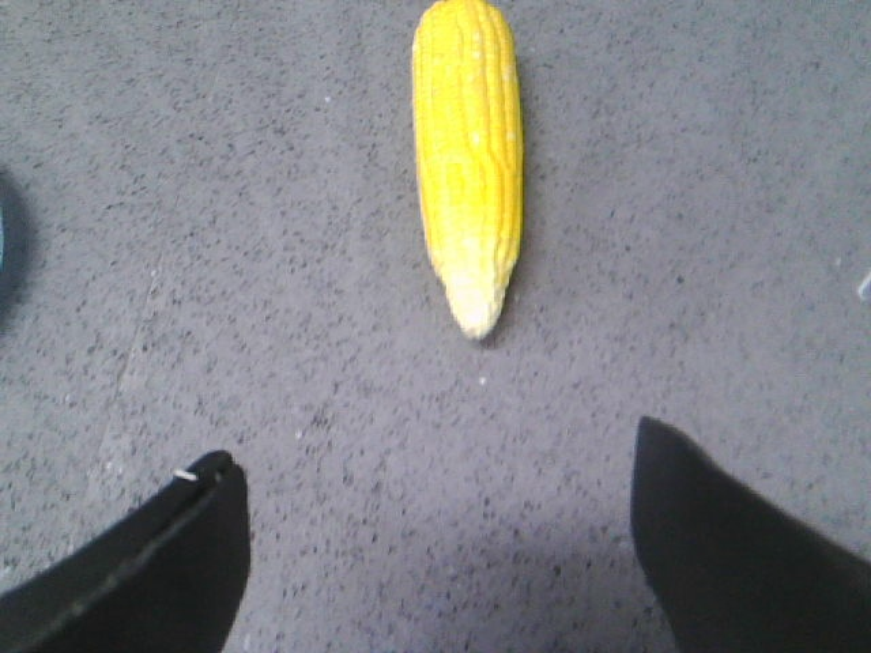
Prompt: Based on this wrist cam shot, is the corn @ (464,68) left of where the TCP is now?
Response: nope

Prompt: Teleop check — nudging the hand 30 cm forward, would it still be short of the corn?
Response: nope

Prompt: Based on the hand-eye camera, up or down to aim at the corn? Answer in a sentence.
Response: To face the corn head-on, the arm should shift in its camera frame up.

